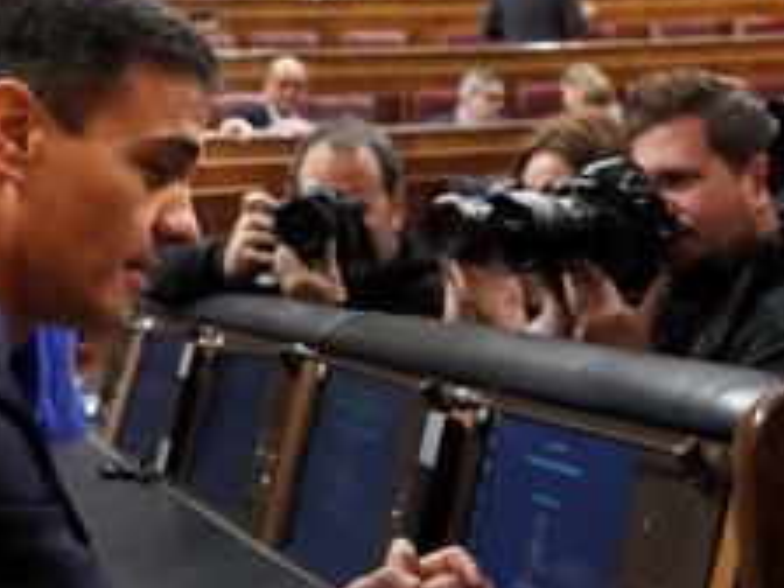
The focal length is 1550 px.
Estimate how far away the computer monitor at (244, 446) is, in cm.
151.4
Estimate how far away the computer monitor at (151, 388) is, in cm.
181.8
